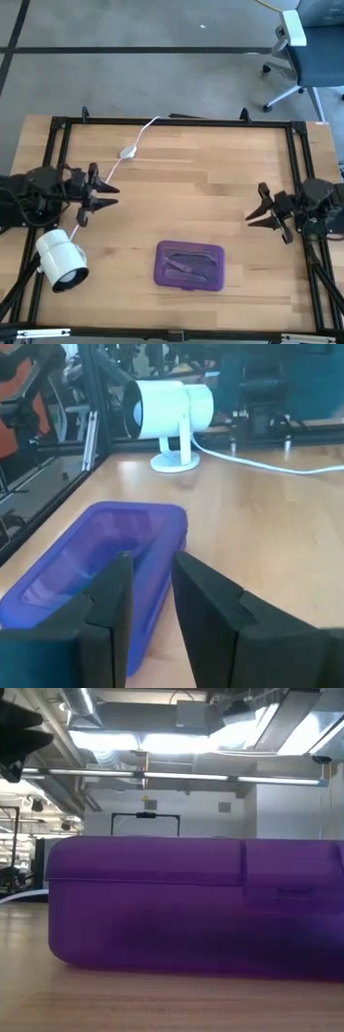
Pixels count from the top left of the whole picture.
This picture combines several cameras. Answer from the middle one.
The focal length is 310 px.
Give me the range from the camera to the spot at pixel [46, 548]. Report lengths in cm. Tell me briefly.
The spot at pixel [46, 548] has a depth from the camera of 42.5 cm.

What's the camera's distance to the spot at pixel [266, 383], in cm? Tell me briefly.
From the lens, the spot at pixel [266, 383] is about 63.3 cm away.

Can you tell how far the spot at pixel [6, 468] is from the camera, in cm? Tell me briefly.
In camera coordinates, the spot at pixel [6, 468] has a depth of 277.6 cm.

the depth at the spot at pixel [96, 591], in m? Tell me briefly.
Relative to the camera, the spot at pixel [96, 591] sits at a depth of 0.071 m.

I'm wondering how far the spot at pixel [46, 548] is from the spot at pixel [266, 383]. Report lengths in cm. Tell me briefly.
The spot at pixel [266, 383] and the spot at pixel [46, 548] are 51.3 cm apart.

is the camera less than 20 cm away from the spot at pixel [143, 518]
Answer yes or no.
No.

